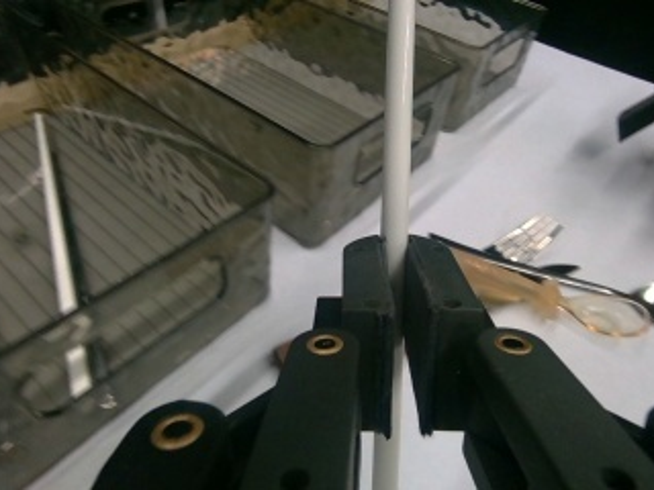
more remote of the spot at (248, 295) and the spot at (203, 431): The spot at (248, 295).
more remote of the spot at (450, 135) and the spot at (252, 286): The spot at (450, 135).
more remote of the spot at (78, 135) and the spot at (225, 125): The spot at (78, 135).
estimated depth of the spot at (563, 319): 26 cm.
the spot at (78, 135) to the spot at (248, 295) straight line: 20 cm.
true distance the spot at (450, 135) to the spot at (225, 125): 21 cm.
